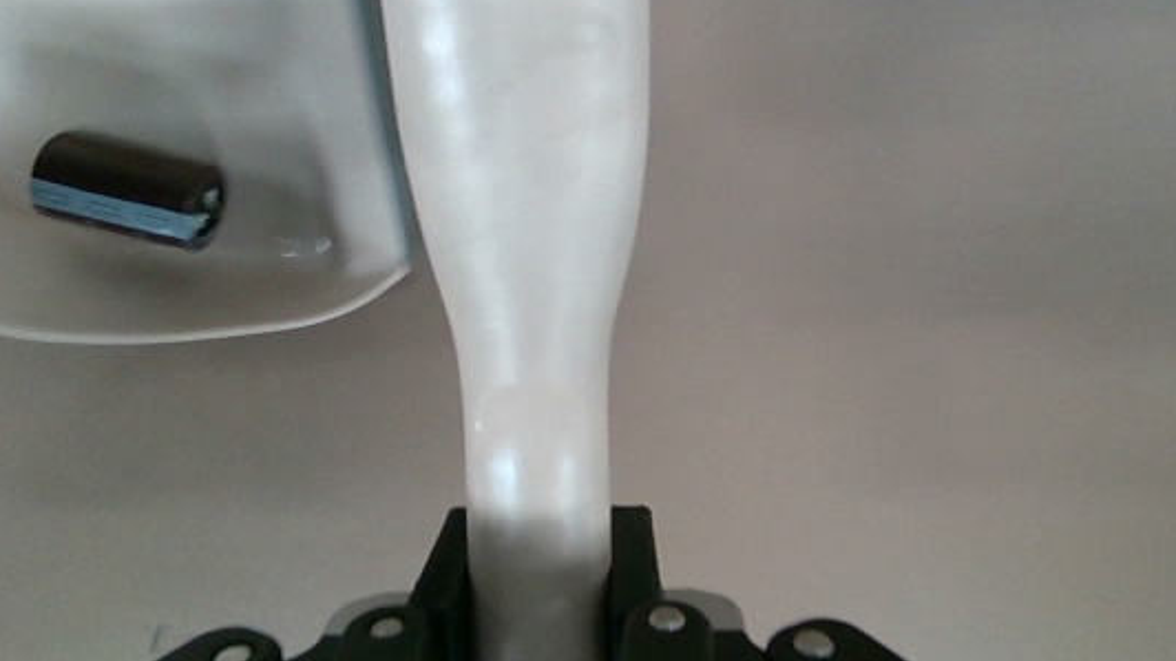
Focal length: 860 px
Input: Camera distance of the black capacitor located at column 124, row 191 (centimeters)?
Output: ~27.8 centimeters
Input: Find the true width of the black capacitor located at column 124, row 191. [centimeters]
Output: ~2.9 centimeters
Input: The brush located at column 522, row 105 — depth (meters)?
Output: ~0.137 meters
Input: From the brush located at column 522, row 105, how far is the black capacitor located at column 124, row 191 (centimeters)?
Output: ~20.2 centimeters
